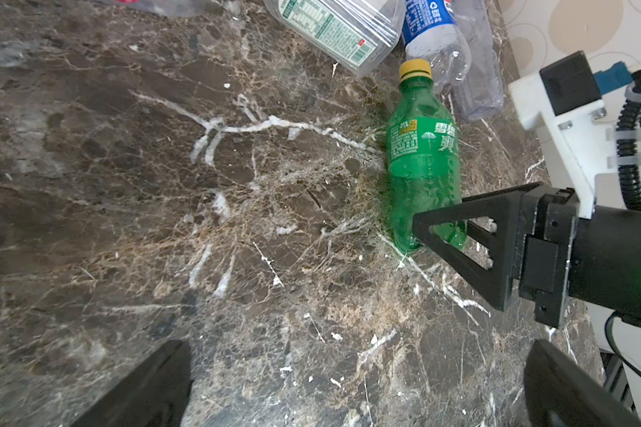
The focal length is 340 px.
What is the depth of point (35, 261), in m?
0.152
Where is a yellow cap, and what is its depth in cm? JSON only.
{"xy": [415, 67], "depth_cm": 30.2}
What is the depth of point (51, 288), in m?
0.153
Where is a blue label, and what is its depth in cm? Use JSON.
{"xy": [428, 3], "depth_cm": 32.9}
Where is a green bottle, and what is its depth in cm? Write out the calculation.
Position in the image: (422, 130)
Edges: (388, 156), (458, 153)
Span in the image = √((458 - 388)² + (156 - 153)²) = 70 px
Real span ≈ 5.8 cm
Depth = focal length × real span / span in the image = 340 × 5.8 / 70 = 28.2 cm
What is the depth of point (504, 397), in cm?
34.2
